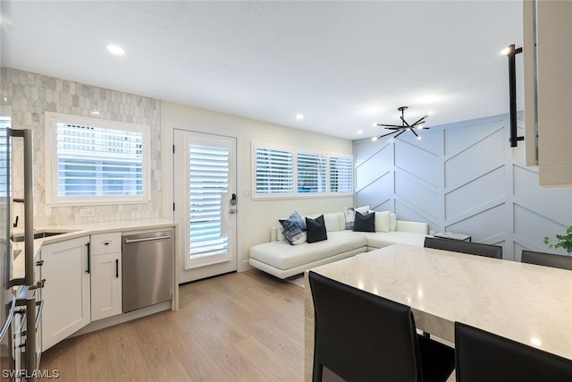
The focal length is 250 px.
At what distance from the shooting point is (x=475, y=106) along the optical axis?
356 centimetres

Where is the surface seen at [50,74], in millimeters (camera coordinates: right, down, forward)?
(-2350, -1159, 2494)

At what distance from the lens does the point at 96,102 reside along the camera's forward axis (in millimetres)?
2779

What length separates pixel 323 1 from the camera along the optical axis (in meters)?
1.57

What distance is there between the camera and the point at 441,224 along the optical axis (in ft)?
15.1

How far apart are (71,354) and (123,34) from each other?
2.54m

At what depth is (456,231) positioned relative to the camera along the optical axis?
4445mm

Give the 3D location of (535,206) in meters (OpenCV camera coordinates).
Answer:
(3.69, 0.22, 3.70)

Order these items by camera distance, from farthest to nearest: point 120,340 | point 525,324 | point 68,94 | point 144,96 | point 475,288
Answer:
point 144,96, point 68,94, point 120,340, point 475,288, point 525,324

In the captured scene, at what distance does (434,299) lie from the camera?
3.31ft

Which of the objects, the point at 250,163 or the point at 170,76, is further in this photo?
the point at 250,163

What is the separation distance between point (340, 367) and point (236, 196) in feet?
10.1

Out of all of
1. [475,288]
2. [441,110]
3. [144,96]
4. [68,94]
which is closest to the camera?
[475,288]

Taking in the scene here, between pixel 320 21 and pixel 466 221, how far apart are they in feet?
13.9

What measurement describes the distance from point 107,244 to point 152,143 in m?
1.38

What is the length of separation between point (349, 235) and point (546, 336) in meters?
3.77

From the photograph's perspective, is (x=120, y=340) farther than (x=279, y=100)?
No

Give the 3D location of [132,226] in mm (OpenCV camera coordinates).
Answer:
(-1512, 353, 2465)

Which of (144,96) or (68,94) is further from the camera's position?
(144,96)

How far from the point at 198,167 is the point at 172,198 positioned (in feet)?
1.81

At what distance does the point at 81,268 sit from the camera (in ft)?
7.17

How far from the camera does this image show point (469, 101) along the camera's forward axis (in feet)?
11.0

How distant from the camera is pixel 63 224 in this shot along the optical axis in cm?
257
